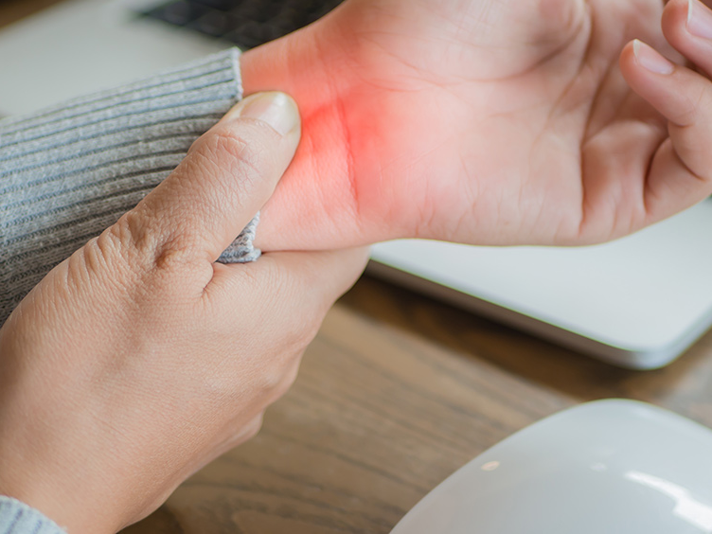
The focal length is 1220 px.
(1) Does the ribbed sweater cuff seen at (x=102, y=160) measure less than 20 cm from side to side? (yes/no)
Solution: yes
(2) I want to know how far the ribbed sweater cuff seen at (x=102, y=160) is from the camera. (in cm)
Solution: 30.4
